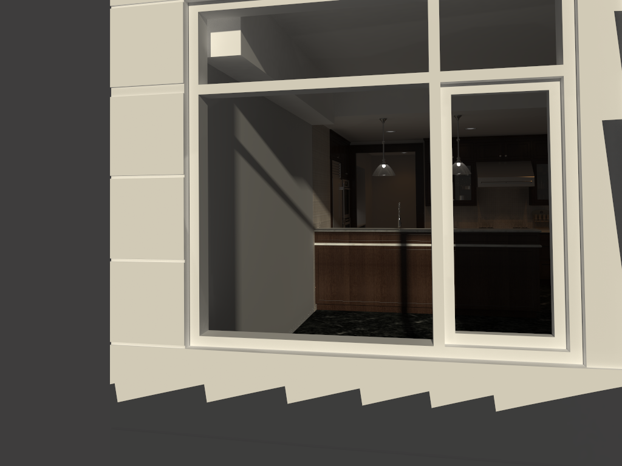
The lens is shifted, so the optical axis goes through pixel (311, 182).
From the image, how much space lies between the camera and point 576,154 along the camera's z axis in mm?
2984

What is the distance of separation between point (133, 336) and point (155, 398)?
0.41 m

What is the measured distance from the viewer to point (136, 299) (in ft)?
11.2

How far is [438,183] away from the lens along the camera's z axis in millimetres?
3127

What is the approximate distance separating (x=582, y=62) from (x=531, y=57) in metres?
3.03

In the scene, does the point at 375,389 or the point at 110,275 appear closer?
the point at 375,389

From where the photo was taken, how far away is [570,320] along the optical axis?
297cm

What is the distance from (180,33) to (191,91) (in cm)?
36

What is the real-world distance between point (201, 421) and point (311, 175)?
4.15 meters

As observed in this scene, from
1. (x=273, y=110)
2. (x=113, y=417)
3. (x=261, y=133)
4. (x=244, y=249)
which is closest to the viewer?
(x=113, y=417)

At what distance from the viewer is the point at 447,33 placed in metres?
4.88

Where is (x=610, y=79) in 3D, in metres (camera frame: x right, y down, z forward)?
(1.63, -0.56, 2.92)

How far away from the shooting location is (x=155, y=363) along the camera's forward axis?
337 centimetres

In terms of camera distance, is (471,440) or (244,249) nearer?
(471,440)

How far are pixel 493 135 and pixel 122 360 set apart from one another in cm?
774

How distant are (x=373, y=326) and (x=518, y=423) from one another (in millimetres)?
3411

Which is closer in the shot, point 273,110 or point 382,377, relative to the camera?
point 382,377

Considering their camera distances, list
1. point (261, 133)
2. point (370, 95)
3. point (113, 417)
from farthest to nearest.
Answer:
point (370, 95), point (261, 133), point (113, 417)

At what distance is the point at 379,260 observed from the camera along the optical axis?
23.0 feet

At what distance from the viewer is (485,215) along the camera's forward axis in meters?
9.89

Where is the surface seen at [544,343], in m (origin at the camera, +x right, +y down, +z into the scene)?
(1.33, 0.92, 3.05)

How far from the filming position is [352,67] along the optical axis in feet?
20.0

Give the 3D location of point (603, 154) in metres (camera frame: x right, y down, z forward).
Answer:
(1.59, -0.15, 2.91)
